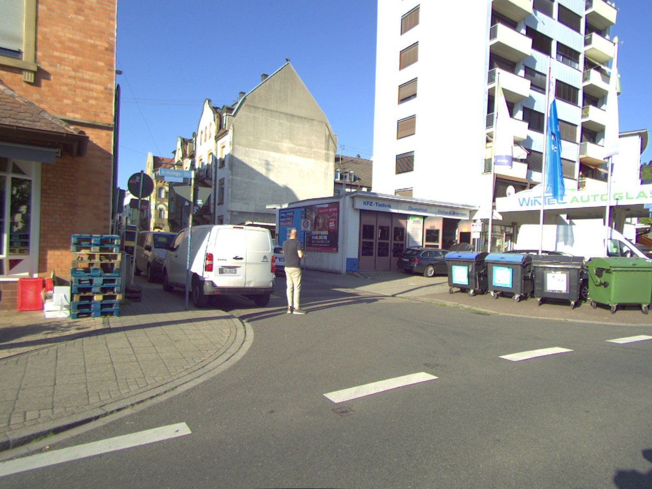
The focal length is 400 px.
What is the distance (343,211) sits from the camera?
21.4m

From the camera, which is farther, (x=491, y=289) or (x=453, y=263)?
(x=453, y=263)

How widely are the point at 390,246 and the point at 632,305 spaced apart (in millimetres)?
12639

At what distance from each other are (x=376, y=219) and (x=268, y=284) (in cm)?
1360

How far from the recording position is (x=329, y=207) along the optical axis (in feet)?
73.6

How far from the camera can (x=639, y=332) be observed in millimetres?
7972

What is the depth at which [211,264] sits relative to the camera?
8943mm

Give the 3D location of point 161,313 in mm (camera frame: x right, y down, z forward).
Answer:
(-3178, 1284, 7548)

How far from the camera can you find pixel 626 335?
765 cm

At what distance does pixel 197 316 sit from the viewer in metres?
7.83

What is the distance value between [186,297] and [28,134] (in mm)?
5165

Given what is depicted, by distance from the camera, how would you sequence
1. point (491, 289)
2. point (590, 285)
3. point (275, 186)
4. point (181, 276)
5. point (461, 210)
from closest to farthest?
1. point (181, 276)
2. point (590, 285)
3. point (491, 289)
4. point (461, 210)
5. point (275, 186)

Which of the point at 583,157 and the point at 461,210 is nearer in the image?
the point at 461,210

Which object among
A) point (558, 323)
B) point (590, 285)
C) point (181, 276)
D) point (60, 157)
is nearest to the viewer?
point (60, 157)

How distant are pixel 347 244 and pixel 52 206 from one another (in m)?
15.2

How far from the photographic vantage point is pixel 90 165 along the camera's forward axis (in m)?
8.14

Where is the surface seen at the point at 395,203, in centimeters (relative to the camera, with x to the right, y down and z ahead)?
(387, -221, 2275)

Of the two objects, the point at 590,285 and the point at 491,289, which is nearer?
the point at 590,285

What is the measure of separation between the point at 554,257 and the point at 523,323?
426 centimetres

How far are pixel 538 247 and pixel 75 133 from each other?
43.2 ft

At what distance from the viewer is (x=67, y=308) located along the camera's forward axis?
22.6 ft

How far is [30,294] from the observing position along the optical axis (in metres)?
7.39

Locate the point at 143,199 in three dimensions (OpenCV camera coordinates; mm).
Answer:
(-4429, -1043, 9512)
